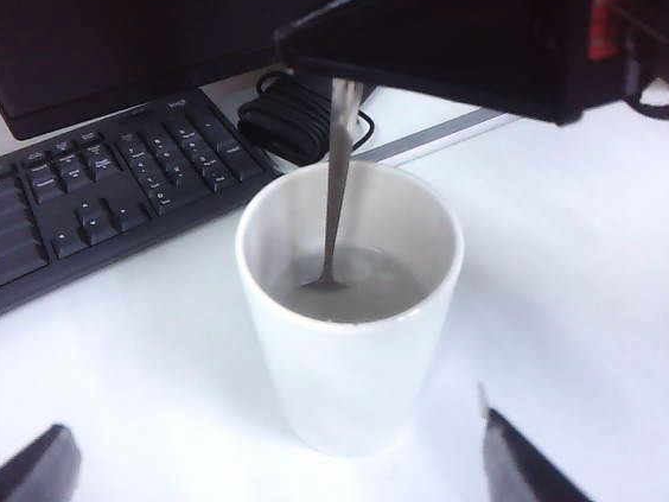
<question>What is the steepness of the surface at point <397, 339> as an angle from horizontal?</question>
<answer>89 deg</answer>
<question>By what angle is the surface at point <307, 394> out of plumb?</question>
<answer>3 deg</answer>
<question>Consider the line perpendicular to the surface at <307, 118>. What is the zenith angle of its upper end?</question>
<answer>13 deg</answer>
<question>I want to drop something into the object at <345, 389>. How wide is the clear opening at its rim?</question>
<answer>0.079 meters</answer>
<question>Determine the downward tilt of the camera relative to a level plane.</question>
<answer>50 deg</answer>
